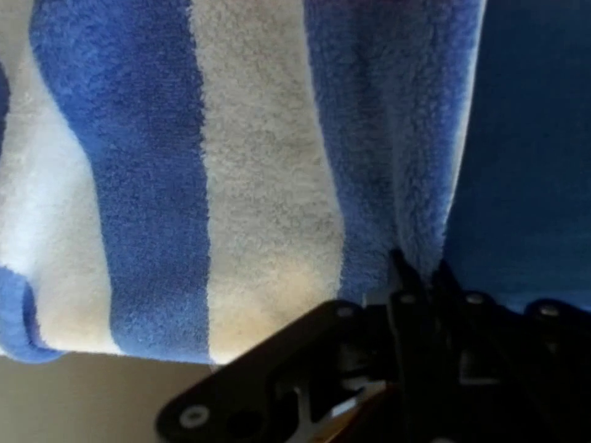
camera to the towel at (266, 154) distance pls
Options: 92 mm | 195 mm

195 mm

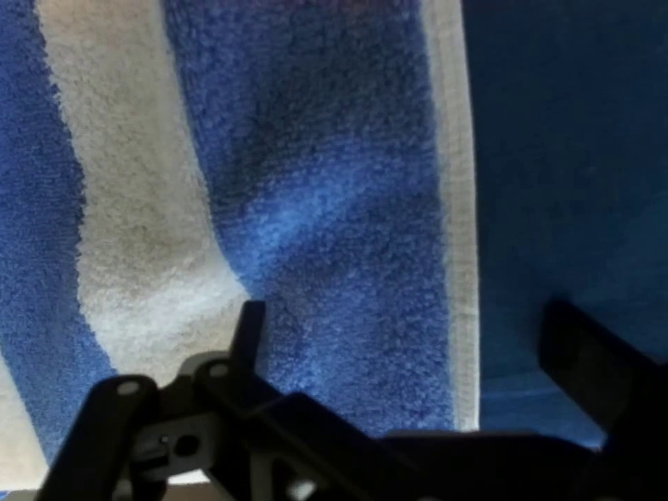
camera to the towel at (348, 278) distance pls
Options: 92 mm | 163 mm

163 mm

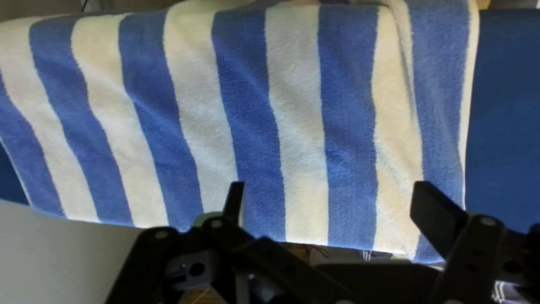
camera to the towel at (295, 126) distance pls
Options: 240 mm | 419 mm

419 mm

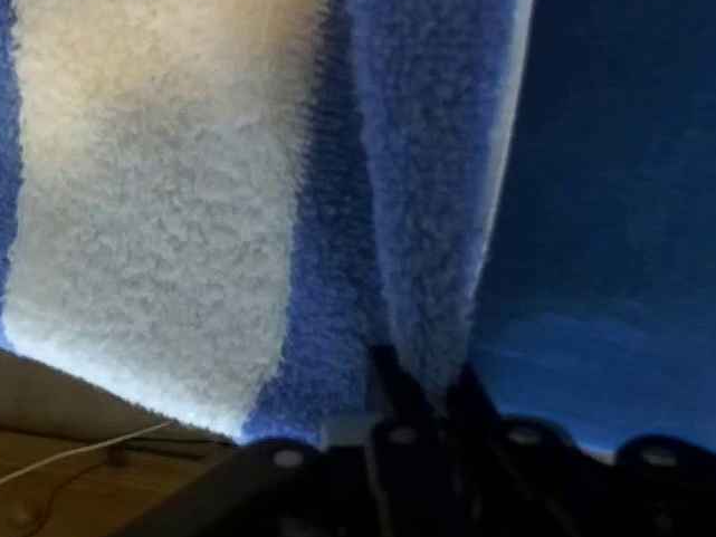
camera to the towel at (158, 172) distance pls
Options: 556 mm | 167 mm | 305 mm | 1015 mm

167 mm

